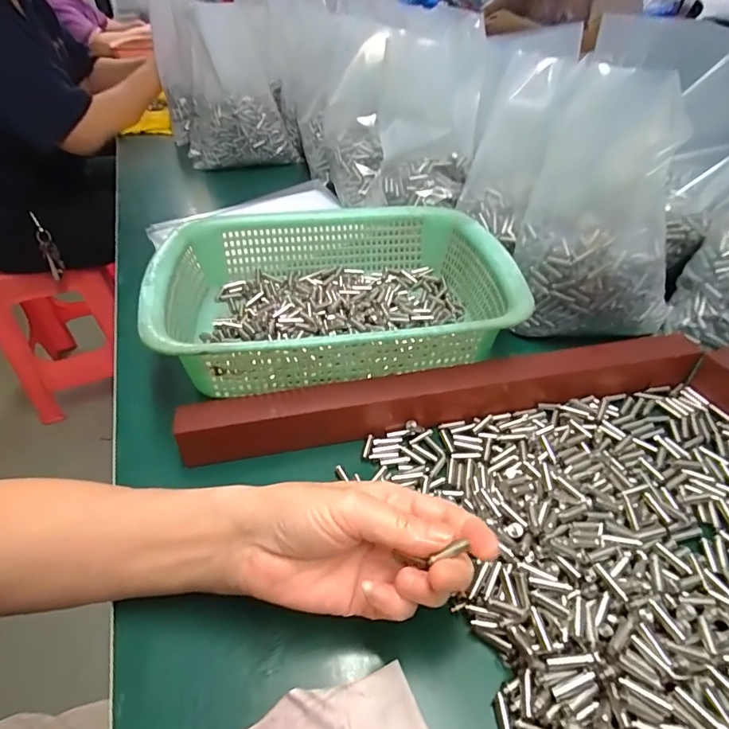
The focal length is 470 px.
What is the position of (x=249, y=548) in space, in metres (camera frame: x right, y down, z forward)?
(-0.056, 0.090, 0.229)

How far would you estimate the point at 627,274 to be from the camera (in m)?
0.374

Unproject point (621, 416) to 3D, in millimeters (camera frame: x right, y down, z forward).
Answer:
(197, 40, 358)

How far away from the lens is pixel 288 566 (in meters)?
0.225

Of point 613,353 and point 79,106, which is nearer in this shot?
point 613,353

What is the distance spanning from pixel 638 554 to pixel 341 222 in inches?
15.05

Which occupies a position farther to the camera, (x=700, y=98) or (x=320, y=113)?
(x=320, y=113)

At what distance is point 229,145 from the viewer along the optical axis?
766 mm

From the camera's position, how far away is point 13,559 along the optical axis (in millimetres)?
247

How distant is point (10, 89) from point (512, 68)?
2.942 feet

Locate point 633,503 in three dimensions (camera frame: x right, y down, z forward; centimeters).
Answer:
(17.0, 8.8, 29.5)

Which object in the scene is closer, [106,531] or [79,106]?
[106,531]

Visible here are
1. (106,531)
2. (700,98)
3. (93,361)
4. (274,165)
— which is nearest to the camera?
(106,531)

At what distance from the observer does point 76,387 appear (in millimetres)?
1356

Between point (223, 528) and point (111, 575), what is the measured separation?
6.9cm

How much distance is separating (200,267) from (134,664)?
13.21 inches

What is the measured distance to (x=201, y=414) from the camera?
32.1cm

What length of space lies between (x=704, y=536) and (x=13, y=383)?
1.923m

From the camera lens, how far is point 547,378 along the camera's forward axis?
1.173 ft

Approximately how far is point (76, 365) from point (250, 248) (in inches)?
44.19

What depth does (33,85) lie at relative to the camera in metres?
0.852

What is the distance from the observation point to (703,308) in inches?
16.01

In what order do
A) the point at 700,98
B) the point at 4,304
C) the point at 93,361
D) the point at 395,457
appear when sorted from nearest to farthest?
the point at 395,457
the point at 700,98
the point at 4,304
the point at 93,361
